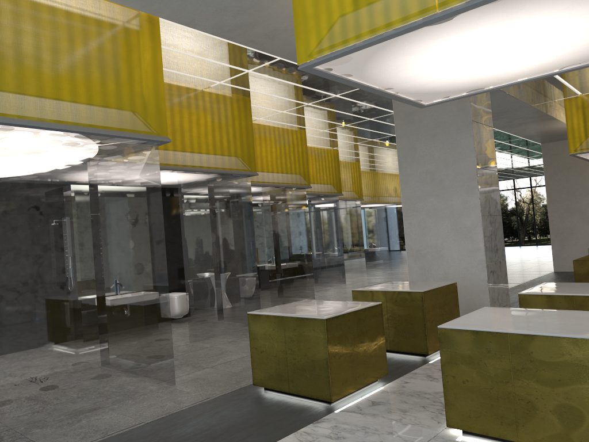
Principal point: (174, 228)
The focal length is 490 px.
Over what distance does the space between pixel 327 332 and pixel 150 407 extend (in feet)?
8.50

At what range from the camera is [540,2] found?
4426mm

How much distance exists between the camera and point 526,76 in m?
6.66

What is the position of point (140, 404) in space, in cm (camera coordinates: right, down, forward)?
(-50, 248, 692)

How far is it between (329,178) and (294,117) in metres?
6.47

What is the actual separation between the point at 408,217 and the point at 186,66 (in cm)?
610

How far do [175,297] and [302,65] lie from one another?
356 inches

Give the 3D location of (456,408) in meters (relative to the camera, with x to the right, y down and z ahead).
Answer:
(2.90, 1.86, 5.07)

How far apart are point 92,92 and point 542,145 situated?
21.5 metres

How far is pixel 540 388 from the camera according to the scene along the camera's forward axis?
4528 mm

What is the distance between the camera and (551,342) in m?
4.46

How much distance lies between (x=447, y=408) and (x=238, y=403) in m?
2.56

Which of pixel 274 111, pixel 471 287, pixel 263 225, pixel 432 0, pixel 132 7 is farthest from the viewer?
pixel 263 225

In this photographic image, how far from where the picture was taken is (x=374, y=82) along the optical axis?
21.1 ft

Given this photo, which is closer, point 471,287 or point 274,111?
point 471,287

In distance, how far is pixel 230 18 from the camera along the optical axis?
6.99m

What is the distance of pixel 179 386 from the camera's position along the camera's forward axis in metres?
7.66

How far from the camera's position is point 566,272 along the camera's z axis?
19.8 metres

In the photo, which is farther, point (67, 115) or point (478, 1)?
point (67, 115)

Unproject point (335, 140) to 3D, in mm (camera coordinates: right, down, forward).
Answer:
(6394, -3490, 19530)

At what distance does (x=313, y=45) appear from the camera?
552 centimetres

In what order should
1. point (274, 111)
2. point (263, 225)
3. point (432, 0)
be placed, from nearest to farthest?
point (432, 0)
point (274, 111)
point (263, 225)

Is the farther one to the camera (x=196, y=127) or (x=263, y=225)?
(x=263, y=225)
